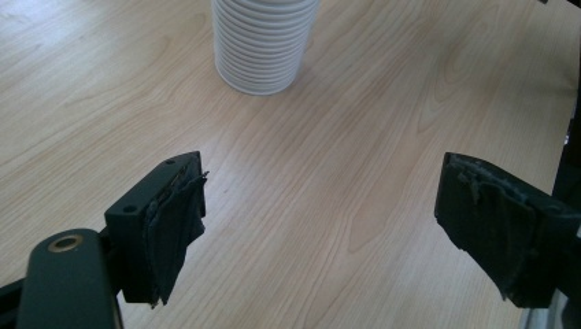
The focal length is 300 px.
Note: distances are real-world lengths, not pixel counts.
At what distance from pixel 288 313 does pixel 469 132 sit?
225 mm

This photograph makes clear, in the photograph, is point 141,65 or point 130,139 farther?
point 141,65

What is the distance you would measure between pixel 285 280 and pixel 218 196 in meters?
0.071

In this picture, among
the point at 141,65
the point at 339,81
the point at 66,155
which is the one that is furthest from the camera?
the point at 339,81

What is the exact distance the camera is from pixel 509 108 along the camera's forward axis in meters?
0.296

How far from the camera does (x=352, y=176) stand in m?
0.232

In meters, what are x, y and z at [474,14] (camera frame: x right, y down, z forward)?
(0.220, -0.180, 0.352)

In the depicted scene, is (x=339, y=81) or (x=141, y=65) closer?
(x=141, y=65)

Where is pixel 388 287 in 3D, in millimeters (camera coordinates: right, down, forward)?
(66, 83, 201)

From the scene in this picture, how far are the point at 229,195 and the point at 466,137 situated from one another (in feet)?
0.713

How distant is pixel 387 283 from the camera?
0.202 m

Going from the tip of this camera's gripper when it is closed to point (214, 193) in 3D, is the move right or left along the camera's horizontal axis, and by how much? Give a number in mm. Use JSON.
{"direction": "left", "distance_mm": 62}

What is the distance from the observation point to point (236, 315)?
0.177 m

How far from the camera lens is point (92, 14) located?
9.84 inches

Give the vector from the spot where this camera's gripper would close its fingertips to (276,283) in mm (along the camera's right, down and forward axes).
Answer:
(-19, 73, 78)

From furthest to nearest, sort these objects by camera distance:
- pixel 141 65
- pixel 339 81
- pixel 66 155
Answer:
1. pixel 339 81
2. pixel 141 65
3. pixel 66 155

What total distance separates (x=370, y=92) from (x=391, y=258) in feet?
0.477

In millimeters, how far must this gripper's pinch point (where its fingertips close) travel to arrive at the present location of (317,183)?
113

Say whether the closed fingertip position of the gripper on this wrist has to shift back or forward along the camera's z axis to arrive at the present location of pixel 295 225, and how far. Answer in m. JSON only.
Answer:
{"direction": "forward", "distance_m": 0.095}

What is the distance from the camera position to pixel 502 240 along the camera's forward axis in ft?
0.243

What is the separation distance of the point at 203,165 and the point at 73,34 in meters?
0.156

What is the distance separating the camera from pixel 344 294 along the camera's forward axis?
7.63 inches

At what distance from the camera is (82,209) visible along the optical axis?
7.32 inches

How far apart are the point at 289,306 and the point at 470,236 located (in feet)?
0.431

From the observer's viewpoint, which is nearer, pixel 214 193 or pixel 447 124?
pixel 214 193

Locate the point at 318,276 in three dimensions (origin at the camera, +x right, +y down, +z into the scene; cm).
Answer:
(1.8, 7.3, 19.5)

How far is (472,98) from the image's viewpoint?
0.960ft
